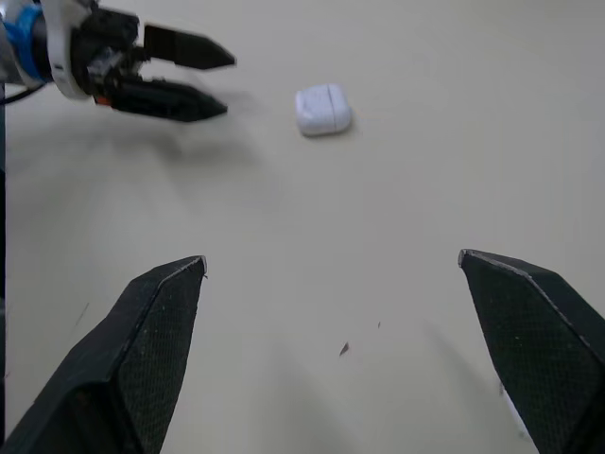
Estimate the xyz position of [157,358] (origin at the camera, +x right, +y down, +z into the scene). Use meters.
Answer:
(-0.027, 0.024, 0.069)

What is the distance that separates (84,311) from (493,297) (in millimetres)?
220

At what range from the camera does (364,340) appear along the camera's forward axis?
18.5 cm

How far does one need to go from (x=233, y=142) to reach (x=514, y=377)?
26.8 cm

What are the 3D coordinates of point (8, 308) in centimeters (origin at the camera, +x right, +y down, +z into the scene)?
(-18.0, 4.9, 22.4)

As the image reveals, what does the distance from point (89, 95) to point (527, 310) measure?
305 mm

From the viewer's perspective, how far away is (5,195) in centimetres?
28.7

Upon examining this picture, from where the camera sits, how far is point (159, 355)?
70 mm

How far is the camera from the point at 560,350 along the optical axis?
0.064 m

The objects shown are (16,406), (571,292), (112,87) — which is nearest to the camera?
(571,292)

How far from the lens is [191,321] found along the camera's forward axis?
9.1 cm

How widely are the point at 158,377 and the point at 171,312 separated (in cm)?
1.3

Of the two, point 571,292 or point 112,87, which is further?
point 112,87

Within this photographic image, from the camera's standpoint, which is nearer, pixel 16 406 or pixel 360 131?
pixel 16 406

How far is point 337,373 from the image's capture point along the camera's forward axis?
6.91 inches

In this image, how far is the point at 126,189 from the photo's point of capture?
28.0cm

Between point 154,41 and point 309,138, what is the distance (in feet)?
0.484

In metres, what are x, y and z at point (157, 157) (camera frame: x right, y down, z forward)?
(-0.119, -0.058, 0.299)

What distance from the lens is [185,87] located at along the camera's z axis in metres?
0.261

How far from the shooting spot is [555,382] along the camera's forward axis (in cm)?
6.5

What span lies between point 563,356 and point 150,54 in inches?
13.14

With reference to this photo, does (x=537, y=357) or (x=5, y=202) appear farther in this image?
(x=5, y=202)

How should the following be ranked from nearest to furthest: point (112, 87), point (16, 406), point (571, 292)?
point (571, 292) → point (16, 406) → point (112, 87)
